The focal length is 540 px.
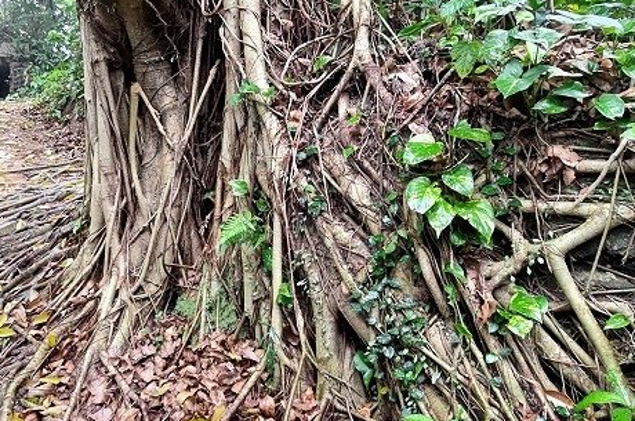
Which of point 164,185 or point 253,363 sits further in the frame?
point 164,185

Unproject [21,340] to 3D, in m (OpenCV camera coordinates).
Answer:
(-1.90, 0.83, 3.21)

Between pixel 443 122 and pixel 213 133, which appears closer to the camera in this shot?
pixel 443 122

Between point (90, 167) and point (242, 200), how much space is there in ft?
4.85

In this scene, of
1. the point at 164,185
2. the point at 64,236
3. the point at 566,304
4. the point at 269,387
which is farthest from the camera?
the point at 64,236

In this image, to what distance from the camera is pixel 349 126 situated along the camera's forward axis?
2746 millimetres

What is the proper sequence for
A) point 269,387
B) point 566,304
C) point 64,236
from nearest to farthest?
1. point 566,304
2. point 269,387
3. point 64,236

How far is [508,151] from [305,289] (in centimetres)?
109

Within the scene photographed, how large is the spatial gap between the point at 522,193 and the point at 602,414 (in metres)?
0.88

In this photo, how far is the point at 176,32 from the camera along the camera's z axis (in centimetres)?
336

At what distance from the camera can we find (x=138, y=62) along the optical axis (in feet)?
11.0

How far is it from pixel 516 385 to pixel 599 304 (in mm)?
457

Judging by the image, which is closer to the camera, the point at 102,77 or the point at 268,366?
the point at 268,366

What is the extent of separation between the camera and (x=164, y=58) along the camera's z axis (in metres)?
3.40

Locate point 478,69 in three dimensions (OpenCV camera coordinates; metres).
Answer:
(0.67, -0.60, 2.50)

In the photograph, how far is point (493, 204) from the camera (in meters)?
2.38

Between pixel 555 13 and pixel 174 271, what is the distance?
2400 millimetres

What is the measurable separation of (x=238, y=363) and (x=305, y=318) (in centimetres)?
48

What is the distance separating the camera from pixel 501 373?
2194 mm

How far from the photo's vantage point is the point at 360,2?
3015 mm

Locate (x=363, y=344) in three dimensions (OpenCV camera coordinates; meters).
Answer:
(0.20, 0.62, 2.52)

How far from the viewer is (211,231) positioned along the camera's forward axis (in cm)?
327

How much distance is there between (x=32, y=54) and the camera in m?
12.2
